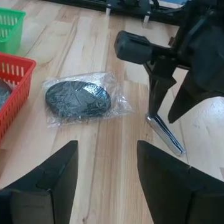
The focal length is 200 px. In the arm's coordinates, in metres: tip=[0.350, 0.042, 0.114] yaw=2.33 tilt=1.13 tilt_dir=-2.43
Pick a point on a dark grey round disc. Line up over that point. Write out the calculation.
Dark grey round disc: pixel (77, 100)
Going straight down, the gripper lands at: (89, 222)
Offset right in the image ≈ -0.022 m
Offset up in the image ≈ 0.159 m
Image right, in the arm's axes = (cos(yaw), sin(yaw)) = (cos(2.33), sin(2.33)) = (-0.688, 0.725)
Image up, in the arm's axes = (-sin(yaw), cos(yaw)) = (-0.725, -0.688)
Move = offset right · image right + offset up · image up = -0.022 · (-0.688, 0.725) + 0.159 · (-0.725, -0.688) = (-0.100, -0.125) m
Target = tip + move = (0.350, 0.042) + (-0.100, -0.125) = (0.250, -0.083) m
Distance to move = √((-0.100)² + (-0.125)²) = 0.160 m
Lined up before the move (within 0.02 m)? 0.160 ≥ 0.02, so no
